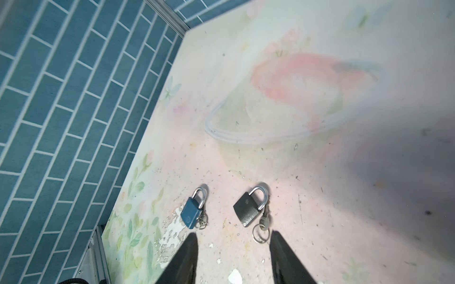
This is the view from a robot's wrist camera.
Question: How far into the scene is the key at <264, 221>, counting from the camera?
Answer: About 199 millimetres from the camera.

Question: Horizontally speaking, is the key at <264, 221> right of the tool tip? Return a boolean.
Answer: true

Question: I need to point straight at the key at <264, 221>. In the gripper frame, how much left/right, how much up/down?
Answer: Move 43 millimetres right and 78 millimetres down.

